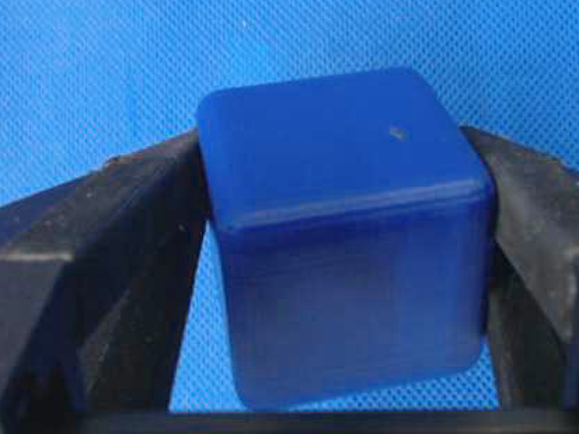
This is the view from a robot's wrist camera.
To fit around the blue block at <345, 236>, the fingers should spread 3.7 cm.
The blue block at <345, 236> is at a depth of 11.7 cm.
